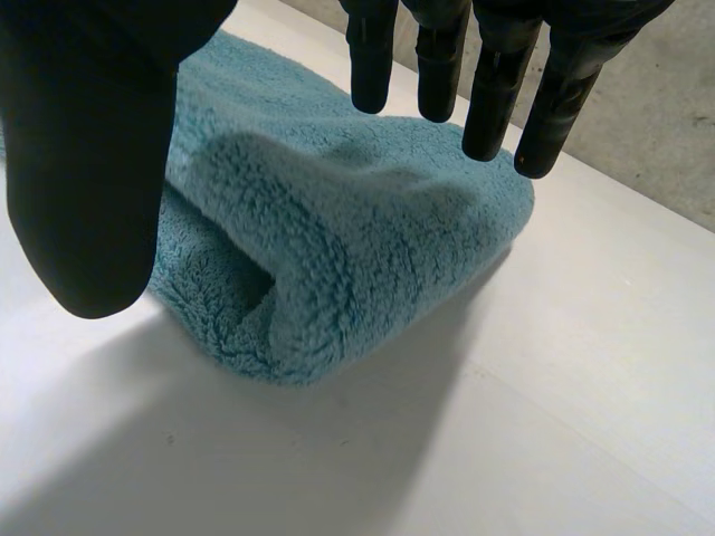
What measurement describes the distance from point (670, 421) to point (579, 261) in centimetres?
15.7

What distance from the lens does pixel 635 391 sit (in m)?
0.324

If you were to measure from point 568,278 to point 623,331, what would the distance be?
0.062 m

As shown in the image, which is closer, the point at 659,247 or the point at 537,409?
the point at 537,409

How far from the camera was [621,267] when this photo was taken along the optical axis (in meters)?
0.439

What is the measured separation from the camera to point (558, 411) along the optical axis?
11.40 inches

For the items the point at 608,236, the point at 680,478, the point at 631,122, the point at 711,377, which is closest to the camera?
the point at 680,478

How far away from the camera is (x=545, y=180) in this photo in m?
0.525

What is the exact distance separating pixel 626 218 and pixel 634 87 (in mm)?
177

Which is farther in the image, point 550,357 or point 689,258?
point 689,258

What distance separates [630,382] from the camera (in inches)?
12.93

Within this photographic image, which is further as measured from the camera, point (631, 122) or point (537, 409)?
point (631, 122)

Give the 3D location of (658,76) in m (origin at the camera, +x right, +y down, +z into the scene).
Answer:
(0.379, -0.234, 0.542)

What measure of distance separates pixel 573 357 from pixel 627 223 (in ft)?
0.888

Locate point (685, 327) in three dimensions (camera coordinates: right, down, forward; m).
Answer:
(0.303, 0.058, 0.398)

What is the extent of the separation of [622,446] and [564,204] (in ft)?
0.938

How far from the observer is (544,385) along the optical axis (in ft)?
0.987

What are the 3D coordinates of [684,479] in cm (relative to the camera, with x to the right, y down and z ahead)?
(21.4, 14.0, 28.3)

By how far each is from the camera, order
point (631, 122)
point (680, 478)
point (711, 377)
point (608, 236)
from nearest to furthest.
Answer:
point (680, 478), point (711, 377), point (608, 236), point (631, 122)

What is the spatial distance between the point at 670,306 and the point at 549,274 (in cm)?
13.6

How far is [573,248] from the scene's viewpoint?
0.434m

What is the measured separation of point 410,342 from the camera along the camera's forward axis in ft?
0.950

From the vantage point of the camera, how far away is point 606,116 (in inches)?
22.95
